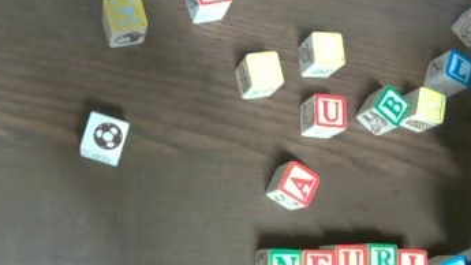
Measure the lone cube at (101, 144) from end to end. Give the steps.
True size ≈ 3.4 cm
Edges: (97, 160), (110, 117)
Apparent size = √((110 - 97)² + (160 - 117)²) = 45 px
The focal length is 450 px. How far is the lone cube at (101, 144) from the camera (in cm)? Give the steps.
Depth = focal length × true size / apparent size = 450 × 3.4 / 45 = 34.0 cm
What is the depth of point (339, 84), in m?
0.43
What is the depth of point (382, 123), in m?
0.41
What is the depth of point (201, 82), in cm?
39.4
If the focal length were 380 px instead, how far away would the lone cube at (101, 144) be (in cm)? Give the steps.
Depth = focal length × true size / apparent size = 380 × 3.4 / 45 = 28.7 cm
